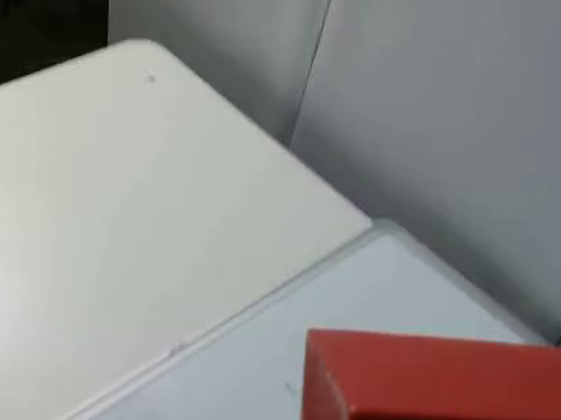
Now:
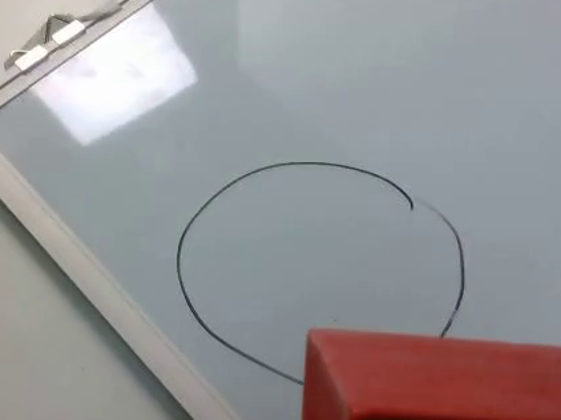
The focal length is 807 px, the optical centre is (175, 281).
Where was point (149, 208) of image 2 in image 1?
out of view
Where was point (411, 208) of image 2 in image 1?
out of view
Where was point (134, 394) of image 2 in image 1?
out of view
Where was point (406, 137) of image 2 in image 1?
out of view
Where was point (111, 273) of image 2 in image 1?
out of view
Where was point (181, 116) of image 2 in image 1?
out of view
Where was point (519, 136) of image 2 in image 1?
out of view
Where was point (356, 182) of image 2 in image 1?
out of view
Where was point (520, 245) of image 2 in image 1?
out of view
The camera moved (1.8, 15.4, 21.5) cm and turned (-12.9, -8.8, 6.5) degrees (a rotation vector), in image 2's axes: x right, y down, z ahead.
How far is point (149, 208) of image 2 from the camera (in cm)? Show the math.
In image 1: out of view, so can't triangulate
Depth by eye ≈ 41.3 cm
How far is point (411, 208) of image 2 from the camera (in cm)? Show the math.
In image 1: out of view, so can't triangulate
Depth by eye ≈ 39.7 cm
